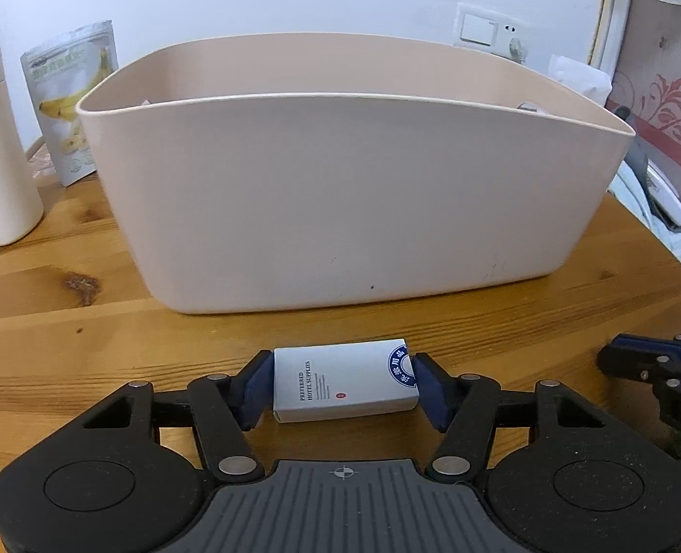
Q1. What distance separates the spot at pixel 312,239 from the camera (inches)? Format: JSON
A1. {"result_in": 5.8}

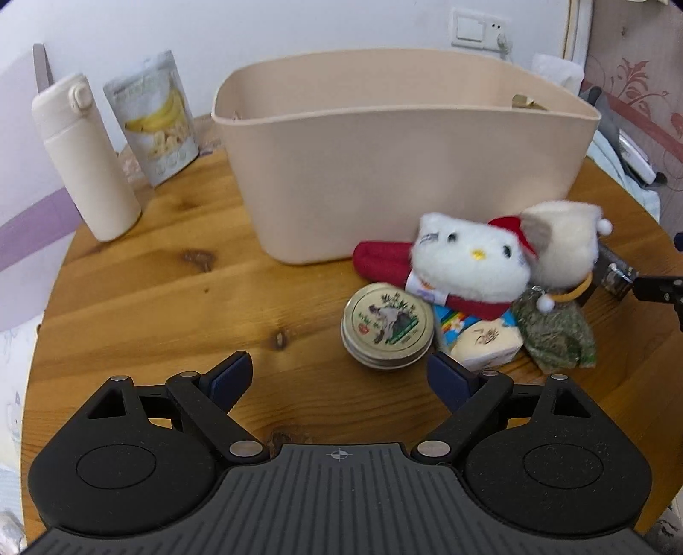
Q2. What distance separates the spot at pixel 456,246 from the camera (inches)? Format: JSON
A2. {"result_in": 6.0}

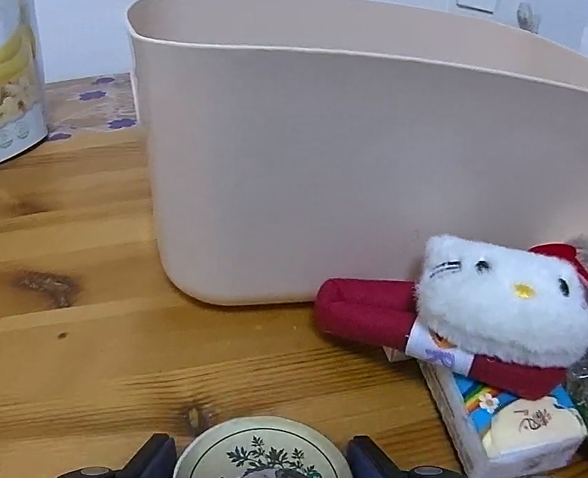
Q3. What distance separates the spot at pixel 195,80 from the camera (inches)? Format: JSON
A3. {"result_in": 6.3}

